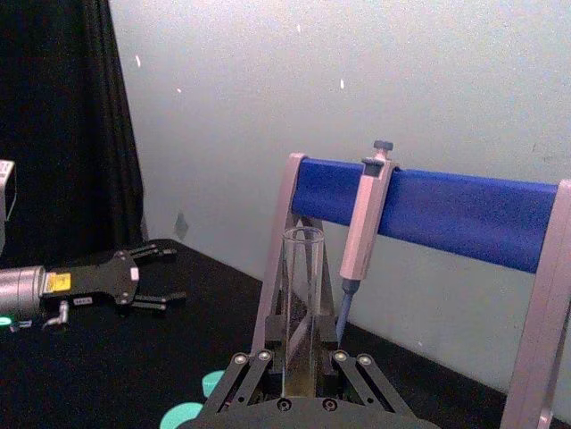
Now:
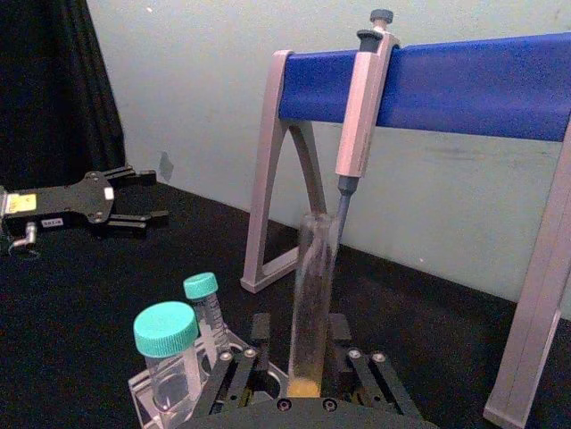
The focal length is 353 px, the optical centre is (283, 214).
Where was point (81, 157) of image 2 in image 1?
[102, 212]
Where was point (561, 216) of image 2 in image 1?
[538, 342]
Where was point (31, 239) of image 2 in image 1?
[64, 319]
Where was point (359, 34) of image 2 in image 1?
[363, 161]
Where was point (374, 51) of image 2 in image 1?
[376, 176]
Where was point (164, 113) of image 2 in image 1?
[184, 178]
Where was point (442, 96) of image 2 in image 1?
[435, 218]
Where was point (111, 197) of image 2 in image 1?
[136, 277]
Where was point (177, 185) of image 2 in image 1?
[192, 244]
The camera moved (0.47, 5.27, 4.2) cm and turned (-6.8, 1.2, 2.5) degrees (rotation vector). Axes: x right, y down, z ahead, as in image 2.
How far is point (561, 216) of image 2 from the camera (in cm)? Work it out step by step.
Same point in image 1: (538, 342)
Lens distortion: small
Corrected for the turn = (538, 342) rotated by (6.8, -1.2, -2.5) degrees = (523, 284)
Shift in y = 284 - 216 = 68 px
Pixels from centre = 284 - 214 = 70 px
Depth = (focal length * move down - pixels from centre * move ahead) / shift = (353 * 5.27 - 70 * 4.2) / 68 = (1860.31 - 294) / 68 = 1566.31 / 68 = 23.0 cm
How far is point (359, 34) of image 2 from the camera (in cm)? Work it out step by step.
Same point in image 1: (363, 161)
Lens distortion: small
Corrected for the turn = (363, 161) rotated by (6.8, -1.2, -2.5) degrees = (354, 114)
Shift in y = 114 - 34 = 80 px
Pixels from centre = 114 - 214 = -100 px
Depth = (focal length * move down - pixels from centre * move ahead) / shift = (353 * 5.27 - (-100) * 4.2) / 80 = (1860.31 - (-420)) / 80 = 2280.31 / 80 = 28.5 cm
